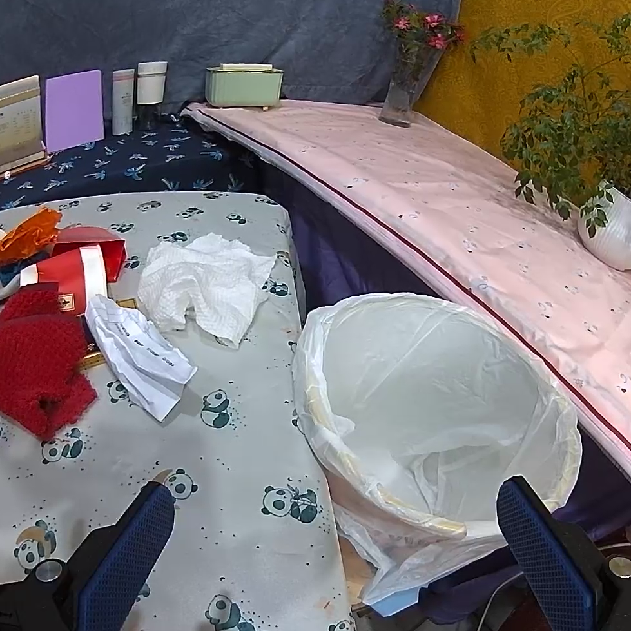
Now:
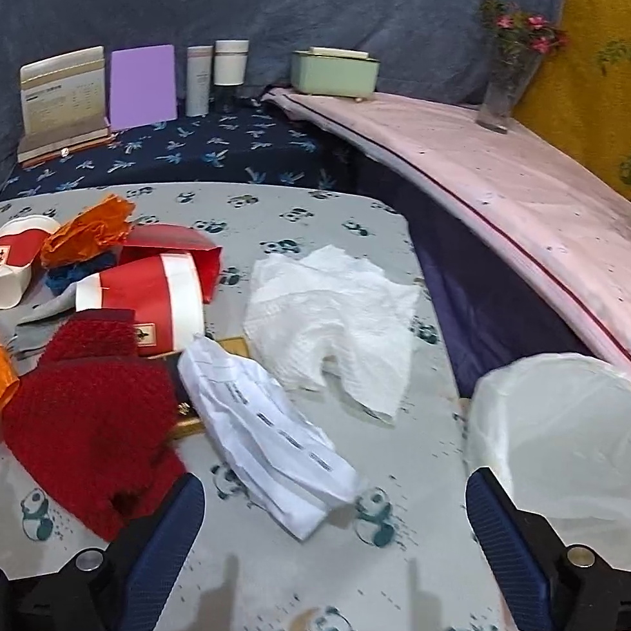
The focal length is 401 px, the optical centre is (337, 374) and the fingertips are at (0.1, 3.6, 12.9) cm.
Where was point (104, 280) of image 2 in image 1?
[39, 268]
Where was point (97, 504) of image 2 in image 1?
[31, 412]
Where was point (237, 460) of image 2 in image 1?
[121, 372]
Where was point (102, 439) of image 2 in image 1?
[35, 368]
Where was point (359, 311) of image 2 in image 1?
[221, 275]
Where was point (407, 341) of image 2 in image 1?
[254, 293]
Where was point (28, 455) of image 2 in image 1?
out of view
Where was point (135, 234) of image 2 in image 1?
[62, 235]
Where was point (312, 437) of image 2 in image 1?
[169, 352]
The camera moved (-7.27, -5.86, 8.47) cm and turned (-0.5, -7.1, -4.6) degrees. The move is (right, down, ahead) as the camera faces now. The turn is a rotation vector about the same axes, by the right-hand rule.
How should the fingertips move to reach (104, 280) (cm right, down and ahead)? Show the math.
In image 1: (39, 268)
Lens distortion: too large to triangulate
Estimated depth ≈ 23.4 cm
Right of the camera ≈ -15.9 cm
Down from the camera ≈ -6.4 cm
Offset = (right, down, depth) - fingertips = (-15.9, -6.4, 23.4) - (0.1, 3.6, 12.9) = (-16.0, -10.0, 10.5) cm
If I closed now, would that point be between the fingertips? no
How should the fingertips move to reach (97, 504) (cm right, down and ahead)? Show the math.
In image 1: (31, 412)
Lens distortion: too large to triangulate
Estimated depth ≈ 15.6 cm
Right of the camera ≈ -11.3 cm
Down from the camera ≈ 6.1 cm
Offset = (right, down, depth) - fingertips = (-11.3, 6.1, 15.6) - (0.1, 3.6, 12.9) = (-11.4, 2.5, 2.7) cm
If I closed now, would that point be between the fingertips? no
